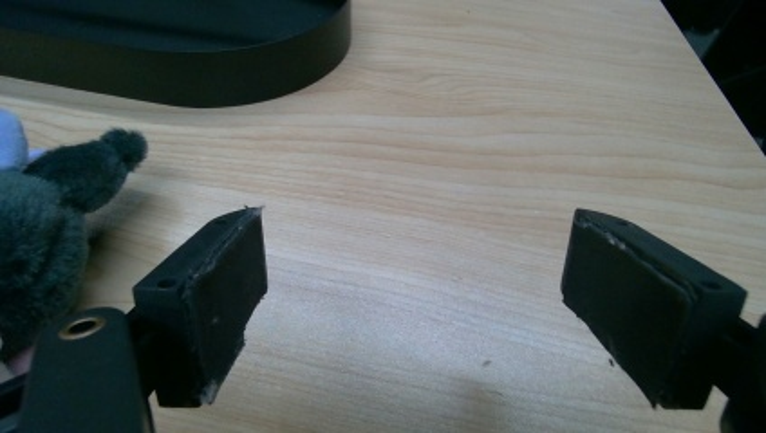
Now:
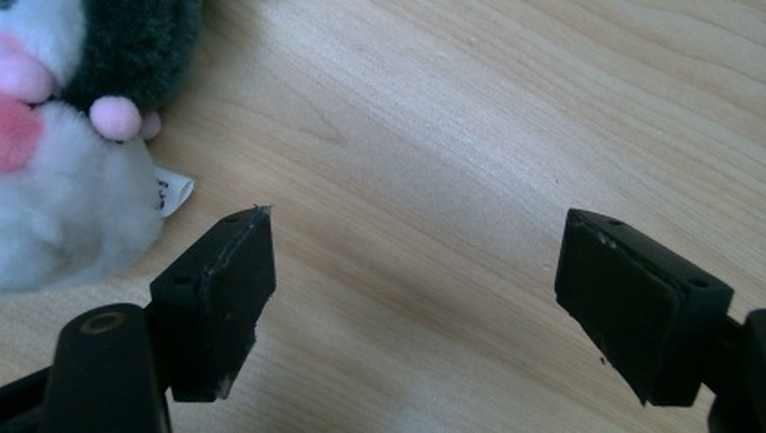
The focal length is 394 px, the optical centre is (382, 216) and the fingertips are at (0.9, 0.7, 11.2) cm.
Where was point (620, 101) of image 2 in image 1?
[488, 199]
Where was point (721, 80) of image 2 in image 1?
[563, 162]
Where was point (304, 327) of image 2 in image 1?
out of view
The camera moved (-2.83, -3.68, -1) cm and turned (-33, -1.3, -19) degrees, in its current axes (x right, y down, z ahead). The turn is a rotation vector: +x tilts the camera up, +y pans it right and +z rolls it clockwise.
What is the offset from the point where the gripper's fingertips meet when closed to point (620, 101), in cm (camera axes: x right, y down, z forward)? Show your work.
In image 1: (488, 199)
Lens distortion: small
Without the rotation = (488, 199) rotated by (33, 1.3, 19) degrees = (562, -10)
Shift in y = -10 - 101 = -111 px
Pixels from centre = -10 - 216 = -226 px
Depth = (focal length * move down - pixels from centre * move ahead) / shift = (394 * (-3.68) - (-226) * (-1)) / (-111) = (-1449.92 - 226) / (-111) = -1675.92 / (-111) = 15.1 cm
Right of the camera = (x - centre x) * depth / focal length = (620 - 382) * 15.1 / 394 = 9.1 cm
Down from the camera = (y - centre y) * depth / focal length = (101 - 216) * 15.1 / 394 = -4.4 cm
Offset = (right, down, depth) - fingertips = (9.1, -4.4, 15.1) - (0.9, 0.7, 11.2) = (8.2, -5.1, 3.9) cm
Would the fingertips close on that exact spot? no
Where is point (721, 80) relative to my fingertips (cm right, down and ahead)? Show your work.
In image 1: (563, 162)
Lens distortion: small
Without the rotation = (563, 162) rotated by (33, 1.3, 19) degrees = (673, -28)
Shift in y = -28 - 80 = -108 px
Pixels from centre = -28 - 216 = -244 px
Depth = (focal length * move down - pixels from centre * move ahead) / shift = (394 * (-3.68) - (-244) * (-1)) / (-108) = (-1449.92 - 244) / (-108) = -1693.92 / (-108) = 15.7 cm
Right of the camera ~ 13.7 cm
Down from the camera ~ -5.4 cm
Offset = (right, down, depth) - fingertips = (13.7, -5.4, 15.7) - (0.9, 0.7, 11.2) = (12.8, -6.1, 4.5) cm
Would the fingertips close on that exact spot? no
